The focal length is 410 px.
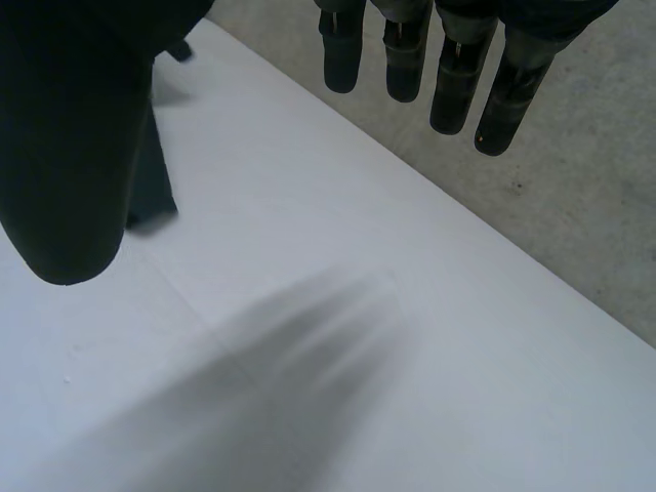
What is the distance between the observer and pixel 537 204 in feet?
2.035

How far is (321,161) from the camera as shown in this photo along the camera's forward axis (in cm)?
53.7

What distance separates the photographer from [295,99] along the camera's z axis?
715 millimetres

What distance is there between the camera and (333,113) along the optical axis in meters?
0.760

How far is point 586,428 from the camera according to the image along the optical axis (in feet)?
1.130

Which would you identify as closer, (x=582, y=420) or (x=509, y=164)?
(x=582, y=420)

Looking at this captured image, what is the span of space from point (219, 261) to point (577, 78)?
0.553 meters

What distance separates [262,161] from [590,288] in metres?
0.519

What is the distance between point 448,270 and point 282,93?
17.36 inches

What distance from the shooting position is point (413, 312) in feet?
1.182

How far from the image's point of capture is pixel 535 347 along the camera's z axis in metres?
0.412

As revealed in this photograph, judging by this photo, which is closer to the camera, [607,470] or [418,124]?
[607,470]

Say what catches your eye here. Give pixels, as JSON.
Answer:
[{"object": "shorts", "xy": [152, 179]}]

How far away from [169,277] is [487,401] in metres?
0.256

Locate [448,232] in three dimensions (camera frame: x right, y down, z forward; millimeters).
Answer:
(168, -14, 547)

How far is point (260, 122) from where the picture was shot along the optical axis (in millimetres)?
555

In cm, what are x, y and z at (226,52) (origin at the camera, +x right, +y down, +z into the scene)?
(-18.6, -36.0, 76.1)

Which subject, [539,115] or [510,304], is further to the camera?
[539,115]
